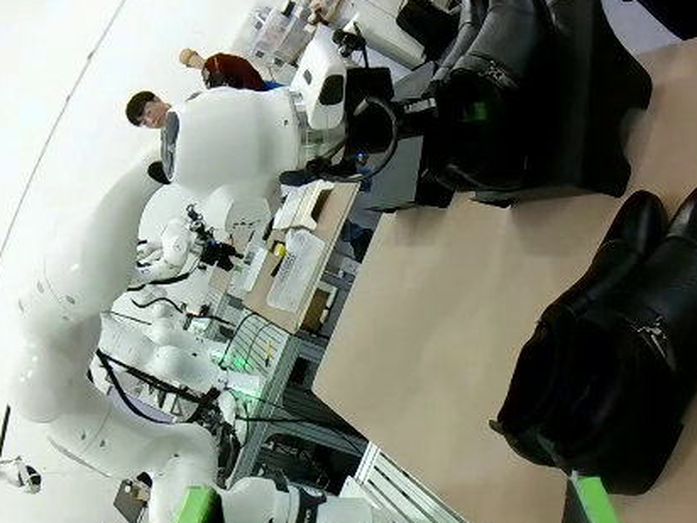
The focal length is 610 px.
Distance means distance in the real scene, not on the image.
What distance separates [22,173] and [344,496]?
10.684ft

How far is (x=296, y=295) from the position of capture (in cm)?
226.0

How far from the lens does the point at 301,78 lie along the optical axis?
1.980ft

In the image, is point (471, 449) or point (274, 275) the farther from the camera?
point (274, 275)

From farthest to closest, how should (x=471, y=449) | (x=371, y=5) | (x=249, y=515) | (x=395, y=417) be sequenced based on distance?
(x=371, y=5)
(x=249, y=515)
(x=395, y=417)
(x=471, y=449)

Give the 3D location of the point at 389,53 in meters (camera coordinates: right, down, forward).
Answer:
(0.268, -1.409, 3.976)

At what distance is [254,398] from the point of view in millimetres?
2086

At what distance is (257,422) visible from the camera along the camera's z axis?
2018mm

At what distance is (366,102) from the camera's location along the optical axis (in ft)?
2.029

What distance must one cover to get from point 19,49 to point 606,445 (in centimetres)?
400.2

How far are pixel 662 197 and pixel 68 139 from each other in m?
3.711

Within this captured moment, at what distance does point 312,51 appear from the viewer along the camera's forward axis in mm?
595

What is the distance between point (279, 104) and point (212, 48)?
137.16 inches

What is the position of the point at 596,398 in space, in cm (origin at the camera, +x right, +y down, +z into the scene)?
(18.7, 10.1, 42.8)

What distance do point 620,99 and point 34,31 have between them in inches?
149.24

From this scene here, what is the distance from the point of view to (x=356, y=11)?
150.18 inches

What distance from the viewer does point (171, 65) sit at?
3.681 m

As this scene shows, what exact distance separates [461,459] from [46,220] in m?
3.586

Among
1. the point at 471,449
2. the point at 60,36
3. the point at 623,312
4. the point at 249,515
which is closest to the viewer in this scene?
the point at 623,312

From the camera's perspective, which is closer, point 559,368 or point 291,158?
point 559,368

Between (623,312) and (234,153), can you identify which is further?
(234,153)

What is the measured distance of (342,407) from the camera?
3.423 feet

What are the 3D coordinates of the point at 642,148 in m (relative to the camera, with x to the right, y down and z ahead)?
(0.318, -0.131, 0.611)
